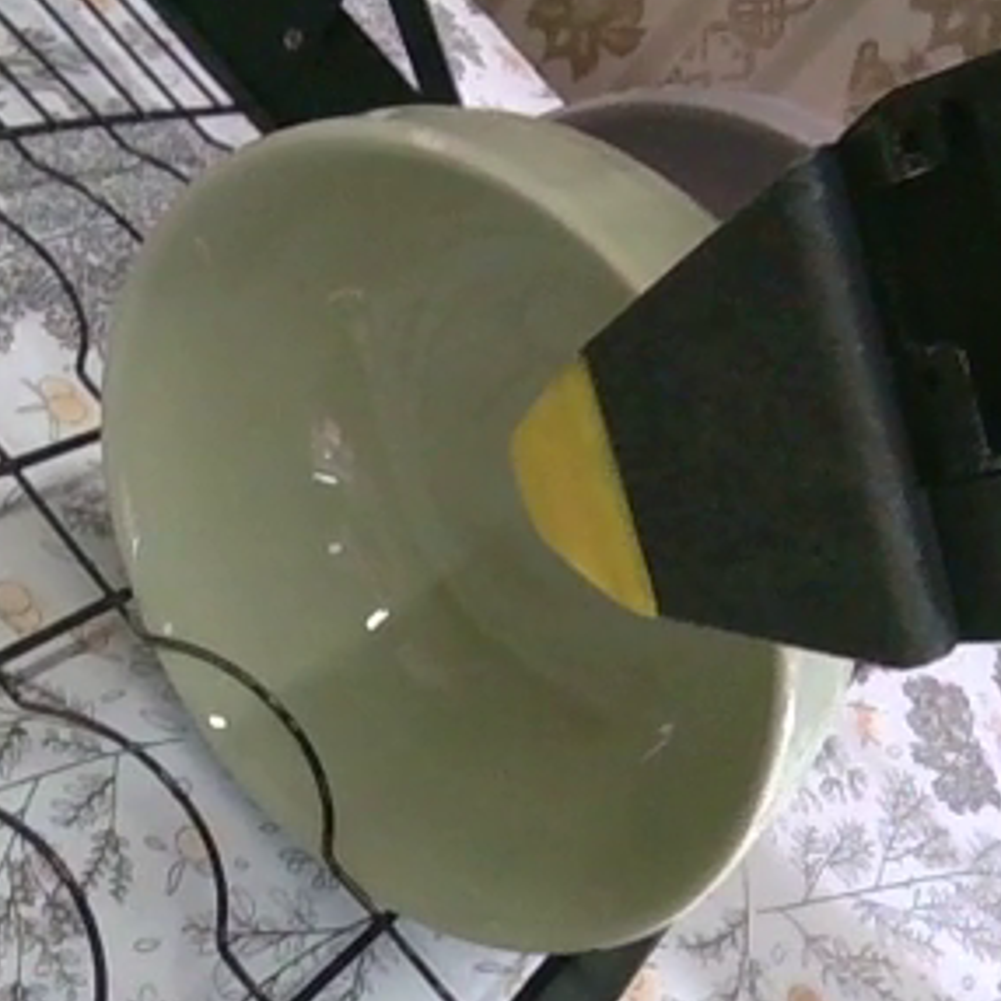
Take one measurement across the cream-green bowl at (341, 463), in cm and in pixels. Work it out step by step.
Physical size ≈ 14.7 cm
Opposite edges: (338, 119), (585, 951)
Size in pixels = sqrt((585 - 338)^2 + (951 - 119)^2) = 868 px
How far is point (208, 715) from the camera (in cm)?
29.7
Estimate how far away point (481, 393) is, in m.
0.261
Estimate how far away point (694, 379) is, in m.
0.161
